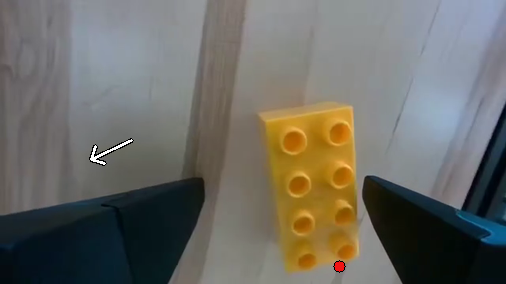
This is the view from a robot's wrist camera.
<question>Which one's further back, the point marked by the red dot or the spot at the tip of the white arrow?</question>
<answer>The point marked by the red dot</answer>
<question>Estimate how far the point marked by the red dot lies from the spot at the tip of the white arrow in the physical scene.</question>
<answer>0.124 m</answer>
